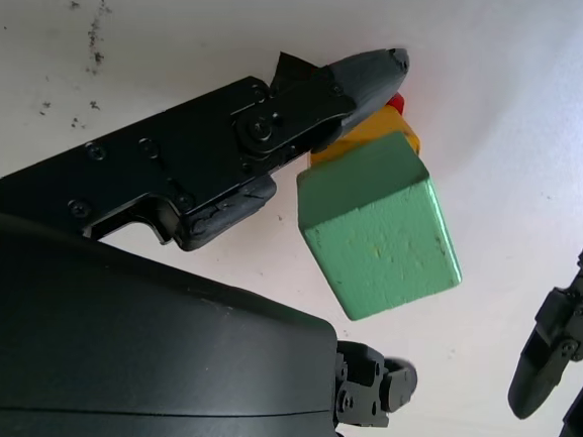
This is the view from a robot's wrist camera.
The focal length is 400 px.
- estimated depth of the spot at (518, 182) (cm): 27.9
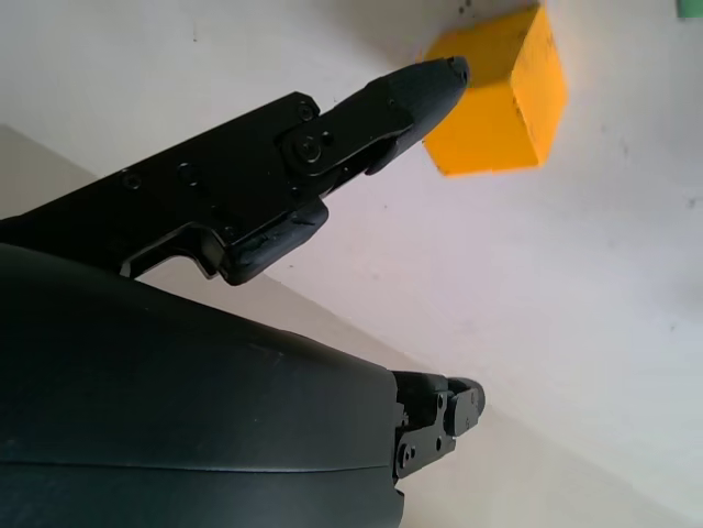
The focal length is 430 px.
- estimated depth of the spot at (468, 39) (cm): 18.6
